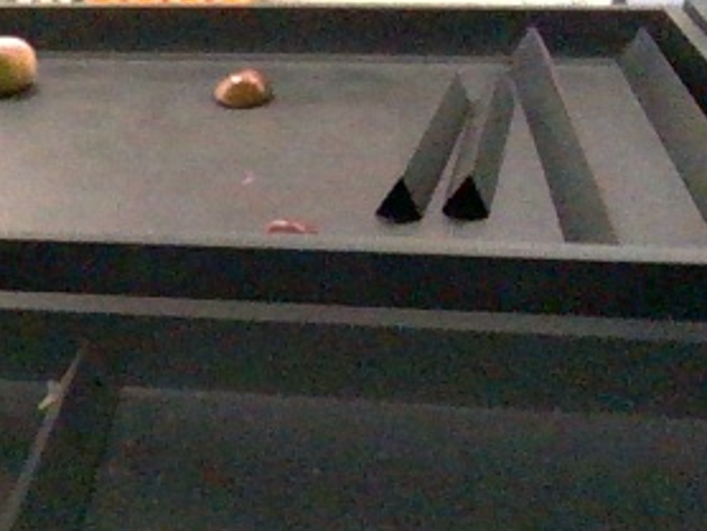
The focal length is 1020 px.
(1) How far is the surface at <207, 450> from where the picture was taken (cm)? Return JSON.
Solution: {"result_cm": 74.9}
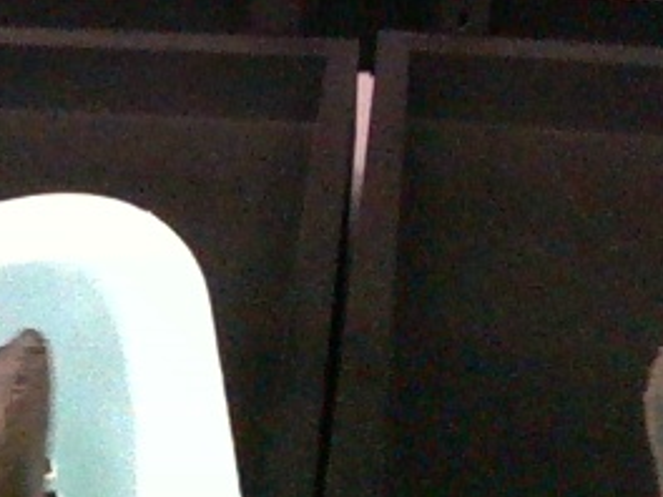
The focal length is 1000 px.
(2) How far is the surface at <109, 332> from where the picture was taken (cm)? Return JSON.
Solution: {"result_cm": 23.4}
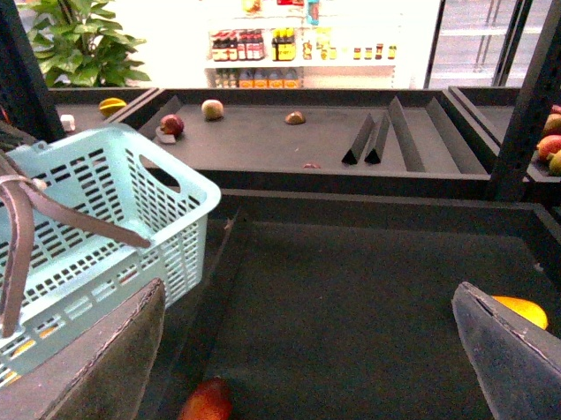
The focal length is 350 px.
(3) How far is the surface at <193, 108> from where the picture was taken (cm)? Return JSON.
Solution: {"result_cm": 159.2}
